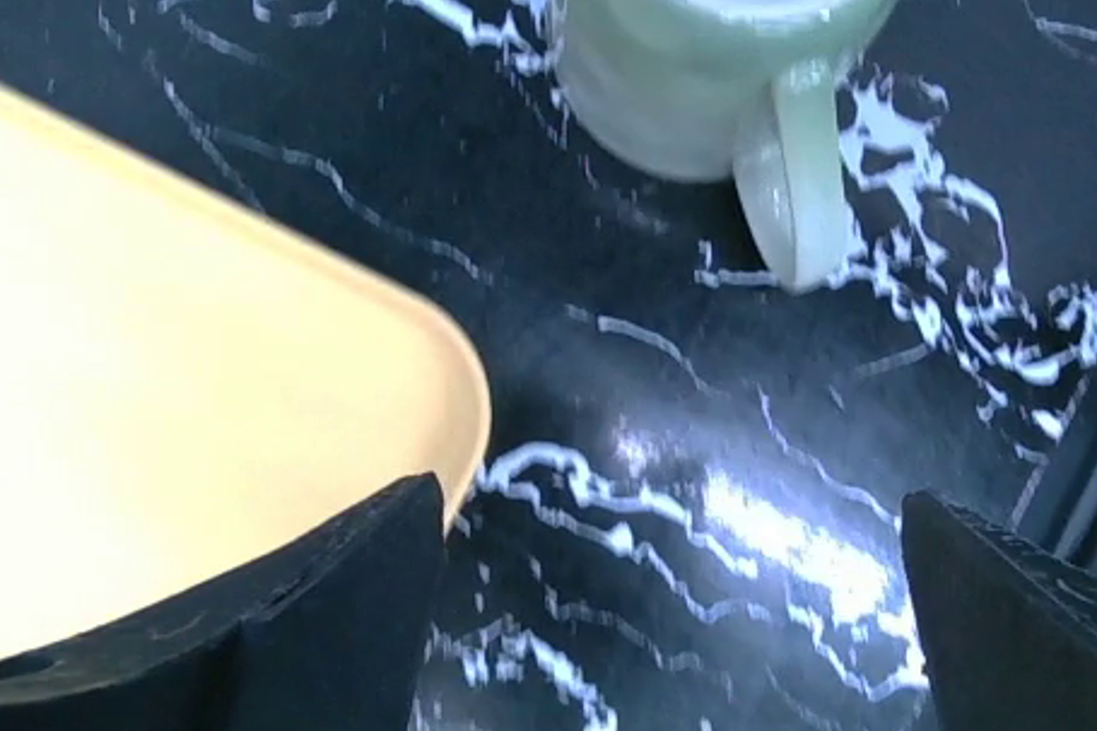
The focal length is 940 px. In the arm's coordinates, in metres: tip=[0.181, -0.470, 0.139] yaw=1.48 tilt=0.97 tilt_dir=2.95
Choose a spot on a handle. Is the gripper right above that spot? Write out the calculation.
Handle: at (789, 174)
Spot straight below the gripper: (619, 497)
Error right in the picture: about 0.033 m
Error up in the picture: about 0.076 m
Picture right, in the arm's axes = (cos(yaw), sin(yaw)) = (cos(1.48), sin(1.48)) = (0.091, 0.996)
Picture up, in the arm's axes = (-sin(yaw), cos(yaw)) = (-0.996, 0.091)
Move = error right * picture right + error up * picture up = 0.033 * (0.091, 0.996) + 0.076 * (-0.996, 0.091) = (-0.073, 0.040) m
New position = tip + move = (0.181, -0.470) + (-0.073, 0.040) = (0.108, -0.430) m
Length of the move = sqrt((-0.073)^2 + 0.040^2) = 0.083 m
Lined up (within 0.02 m)? 0.083 >= 0.02, so no
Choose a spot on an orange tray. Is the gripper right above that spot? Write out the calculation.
Orange tray: at (162, 382)
Spot straight below the gripper: (619, 497)
Error right in the picture: about -0.124 m
Error up in the picture: about 0.030 m
Picture right, in the arm's axes = (cos(yaw), sin(yaw)) = (cos(1.48), sin(1.48)) = (0.091, 0.996)
Picture up, in the arm's axes = (-sin(yaw), cos(yaw)) = (-0.996, 0.091)
Move = error right * picture right + error up * picture up = -0.124 * (0.091, 0.996) + 0.030 * (-0.996, 0.091) = (-0.041, -0.121) m
New position = tip + move = (0.181, -0.470) + (-0.041, -0.121) = (0.140, -0.591) m
Length of the move = sqrt((-0.041)^2 + (-0.121)^2) = 0.128 m
Lined up (within 0.02 m)? 0.128 >= 0.02, so no
